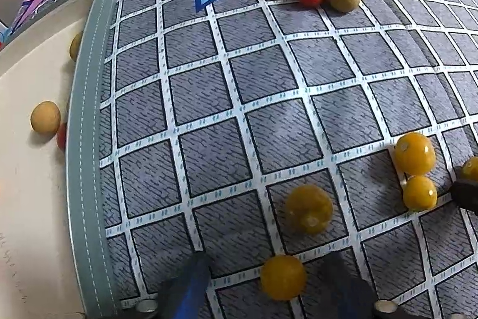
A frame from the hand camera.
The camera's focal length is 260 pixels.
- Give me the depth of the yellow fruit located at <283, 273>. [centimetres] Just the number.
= 11.0
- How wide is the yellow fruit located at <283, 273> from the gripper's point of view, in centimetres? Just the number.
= 2.1
